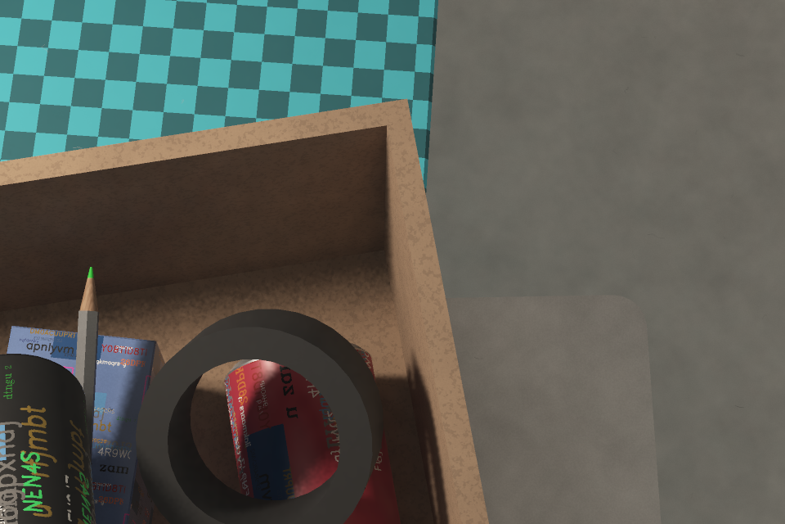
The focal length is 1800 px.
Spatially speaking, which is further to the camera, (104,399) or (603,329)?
(603,329)

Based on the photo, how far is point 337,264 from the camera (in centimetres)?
95.4

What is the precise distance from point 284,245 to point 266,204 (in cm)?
6.2

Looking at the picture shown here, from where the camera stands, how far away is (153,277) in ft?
3.064

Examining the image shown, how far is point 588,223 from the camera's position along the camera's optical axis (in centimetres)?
161.6

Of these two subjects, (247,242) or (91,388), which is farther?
(247,242)

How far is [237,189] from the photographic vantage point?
0.840 metres

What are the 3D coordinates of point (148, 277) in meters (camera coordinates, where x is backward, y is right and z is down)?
(-0.933, -0.127, 0.008)

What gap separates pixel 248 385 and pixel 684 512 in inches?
29.69

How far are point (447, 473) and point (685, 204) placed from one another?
897mm

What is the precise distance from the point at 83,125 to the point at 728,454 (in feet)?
2.516

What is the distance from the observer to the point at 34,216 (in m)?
0.828

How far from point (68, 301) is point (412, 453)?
198mm

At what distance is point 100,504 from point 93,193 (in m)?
0.144

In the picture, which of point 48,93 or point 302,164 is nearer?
point 302,164

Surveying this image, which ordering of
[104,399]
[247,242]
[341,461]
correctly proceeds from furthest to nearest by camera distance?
[247,242], [104,399], [341,461]

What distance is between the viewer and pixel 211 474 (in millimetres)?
833

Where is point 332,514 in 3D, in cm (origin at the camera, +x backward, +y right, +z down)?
(-78.3, -2.6, 11.0)

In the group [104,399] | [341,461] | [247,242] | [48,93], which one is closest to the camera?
[341,461]

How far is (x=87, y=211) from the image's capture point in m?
0.834

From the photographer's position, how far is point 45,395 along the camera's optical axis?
2.504 feet

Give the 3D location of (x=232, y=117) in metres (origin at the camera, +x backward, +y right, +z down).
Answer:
(-0.985, -0.088, -0.079)

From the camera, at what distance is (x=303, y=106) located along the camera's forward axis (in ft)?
3.239
